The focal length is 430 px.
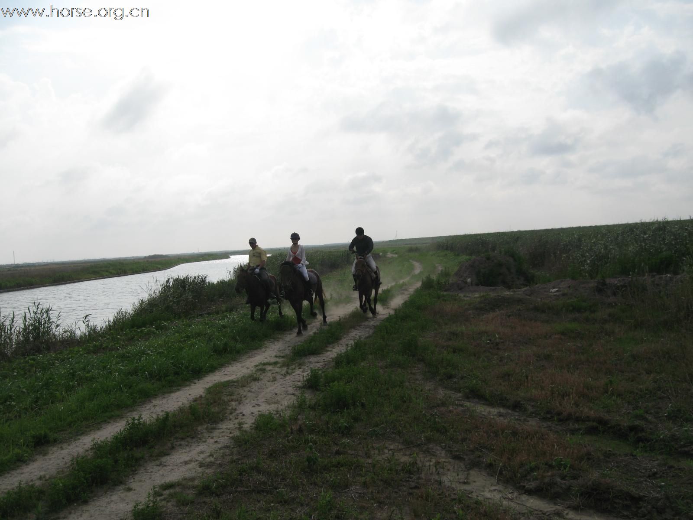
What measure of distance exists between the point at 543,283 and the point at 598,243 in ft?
9.75

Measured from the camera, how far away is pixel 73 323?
20.5m

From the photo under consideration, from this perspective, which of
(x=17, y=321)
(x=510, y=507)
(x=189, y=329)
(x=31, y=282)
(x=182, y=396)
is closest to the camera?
(x=510, y=507)

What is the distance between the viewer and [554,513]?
12.7 feet

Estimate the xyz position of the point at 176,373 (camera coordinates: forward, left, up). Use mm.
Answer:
(8938, 3525, -2342)

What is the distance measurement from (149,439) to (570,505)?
16.3 feet

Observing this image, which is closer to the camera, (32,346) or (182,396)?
(182,396)

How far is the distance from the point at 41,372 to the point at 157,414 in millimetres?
6342

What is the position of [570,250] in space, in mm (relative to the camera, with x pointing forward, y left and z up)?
(22922, -11888, 517)

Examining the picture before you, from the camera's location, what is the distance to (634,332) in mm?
9406

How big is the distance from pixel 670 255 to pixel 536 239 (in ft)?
44.6

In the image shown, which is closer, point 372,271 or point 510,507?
point 510,507

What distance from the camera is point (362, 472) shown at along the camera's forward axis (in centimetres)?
459

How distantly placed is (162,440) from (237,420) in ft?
3.45

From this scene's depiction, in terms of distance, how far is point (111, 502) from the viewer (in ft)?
14.1

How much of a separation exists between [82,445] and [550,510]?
571 centimetres

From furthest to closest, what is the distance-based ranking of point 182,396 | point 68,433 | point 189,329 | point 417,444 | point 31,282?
1. point 31,282
2. point 189,329
3. point 182,396
4. point 68,433
5. point 417,444

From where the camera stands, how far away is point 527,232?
5166cm

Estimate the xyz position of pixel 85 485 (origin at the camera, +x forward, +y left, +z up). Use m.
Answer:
(4.53, 2.74, -2.37)

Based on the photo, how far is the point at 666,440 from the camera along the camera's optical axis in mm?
5059

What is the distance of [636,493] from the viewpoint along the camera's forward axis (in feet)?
13.1

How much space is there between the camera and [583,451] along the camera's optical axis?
4.77 meters
